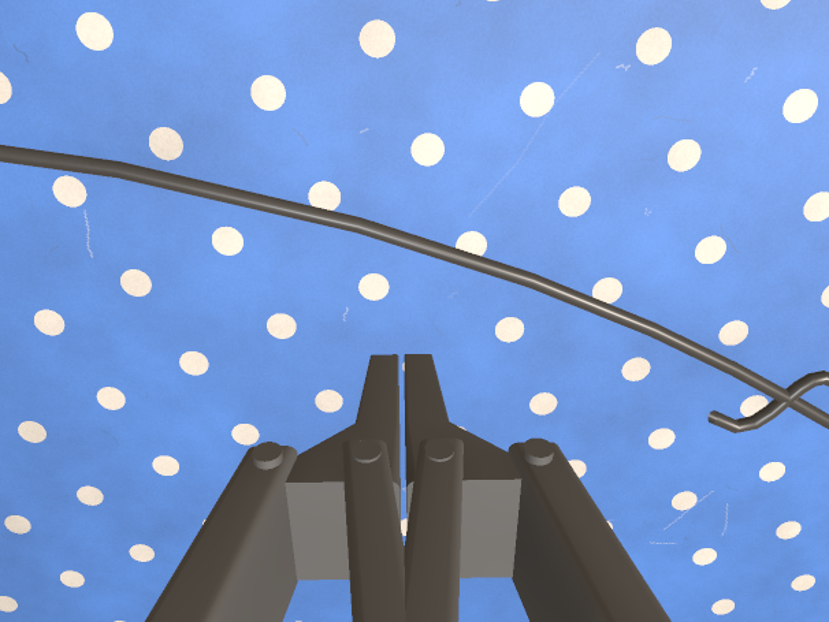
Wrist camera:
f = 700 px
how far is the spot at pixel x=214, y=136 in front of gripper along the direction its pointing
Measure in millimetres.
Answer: 125 millimetres.
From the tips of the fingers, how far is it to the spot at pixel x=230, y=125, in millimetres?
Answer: The fingertips are 139 millimetres from the spot at pixel x=230, y=125.
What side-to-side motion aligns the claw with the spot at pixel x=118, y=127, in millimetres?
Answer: Just about 96 millimetres left.
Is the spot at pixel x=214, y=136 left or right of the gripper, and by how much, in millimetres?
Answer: Just about 64 millimetres left.
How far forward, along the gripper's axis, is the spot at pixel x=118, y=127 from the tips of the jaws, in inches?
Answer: 4.9 inches from the fingertips.
